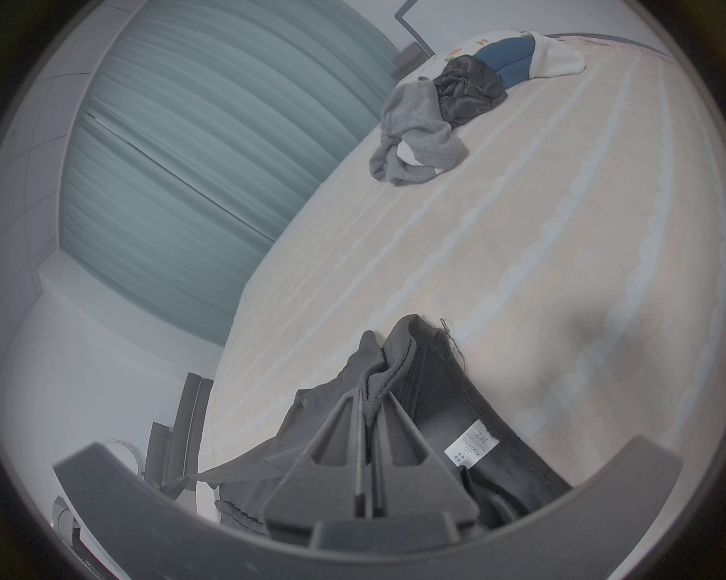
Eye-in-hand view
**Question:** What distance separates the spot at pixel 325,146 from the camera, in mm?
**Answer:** around 1141 mm

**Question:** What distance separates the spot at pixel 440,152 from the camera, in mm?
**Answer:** around 223 mm

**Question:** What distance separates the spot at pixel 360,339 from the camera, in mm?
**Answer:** around 212 mm

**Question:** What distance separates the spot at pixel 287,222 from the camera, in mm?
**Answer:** around 1418 mm

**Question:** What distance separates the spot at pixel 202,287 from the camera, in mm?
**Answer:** around 1585 mm

